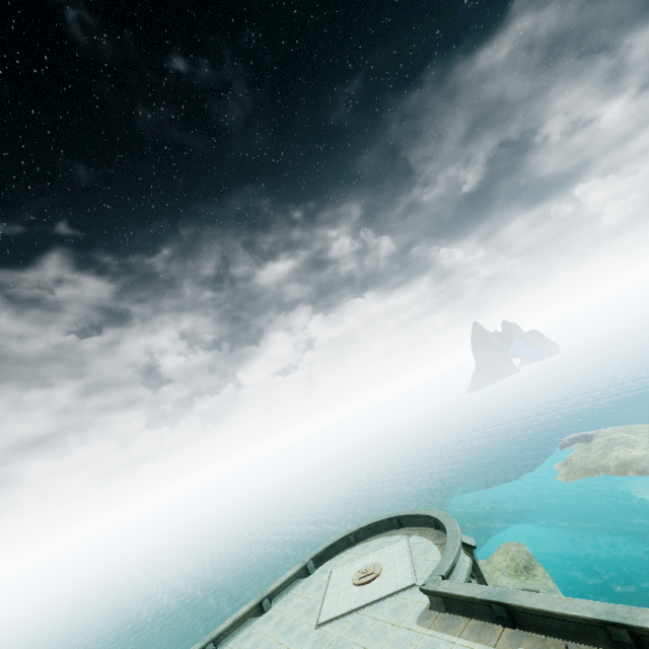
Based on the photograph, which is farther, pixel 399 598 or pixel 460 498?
pixel 460 498

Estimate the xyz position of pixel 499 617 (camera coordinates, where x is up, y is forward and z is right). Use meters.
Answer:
(-10.66, 11.82, 6.37)

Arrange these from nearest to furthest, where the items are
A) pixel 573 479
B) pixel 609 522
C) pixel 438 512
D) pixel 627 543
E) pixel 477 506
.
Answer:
pixel 438 512 → pixel 627 543 → pixel 609 522 → pixel 573 479 → pixel 477 506

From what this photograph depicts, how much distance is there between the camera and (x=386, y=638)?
1380cm

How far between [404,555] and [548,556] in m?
23.8

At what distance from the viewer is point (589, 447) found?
44.9m

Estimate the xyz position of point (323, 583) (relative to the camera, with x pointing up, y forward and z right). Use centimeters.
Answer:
(-1668, 2089, -3)

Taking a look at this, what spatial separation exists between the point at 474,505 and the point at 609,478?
20.1 meters

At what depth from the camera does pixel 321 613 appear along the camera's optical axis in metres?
17.6

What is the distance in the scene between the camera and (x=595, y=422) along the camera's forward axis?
255 ft

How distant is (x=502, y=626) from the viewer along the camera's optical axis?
11.8 m

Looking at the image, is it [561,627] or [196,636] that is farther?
[196,636]

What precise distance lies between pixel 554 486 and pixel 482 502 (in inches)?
485

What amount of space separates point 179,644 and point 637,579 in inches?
2718

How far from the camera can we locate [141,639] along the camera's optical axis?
7294 centimetres

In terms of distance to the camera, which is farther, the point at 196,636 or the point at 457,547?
the point at 196,636

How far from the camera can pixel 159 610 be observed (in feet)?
258

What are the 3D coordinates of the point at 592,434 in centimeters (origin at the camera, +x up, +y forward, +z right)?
(-1679, 4953, 4094)

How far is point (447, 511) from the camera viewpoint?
57.8m

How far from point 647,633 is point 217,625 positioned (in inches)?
2916

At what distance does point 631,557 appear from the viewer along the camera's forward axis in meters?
29.1

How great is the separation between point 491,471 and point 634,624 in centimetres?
8020

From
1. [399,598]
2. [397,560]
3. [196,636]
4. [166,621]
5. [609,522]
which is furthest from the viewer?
[166,621]
